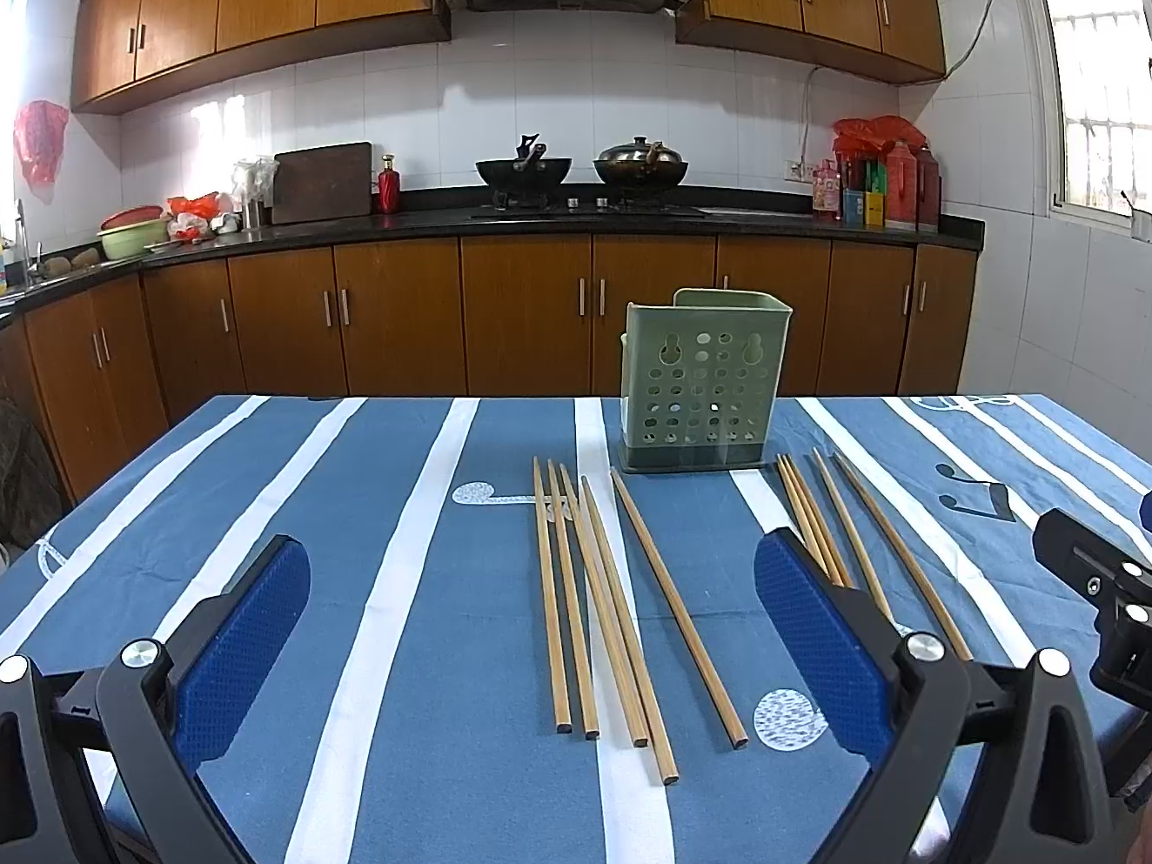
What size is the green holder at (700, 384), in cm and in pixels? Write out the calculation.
Actual size ~ 15.6 cm
Edge pixels: (703, 470), (709, 289)
Size in pixels = sqrt((709 - 703)**2 + (470 - 289)**2) = 181 px
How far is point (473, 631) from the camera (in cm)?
27.4
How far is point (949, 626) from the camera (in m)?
0.23
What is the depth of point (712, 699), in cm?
21.9
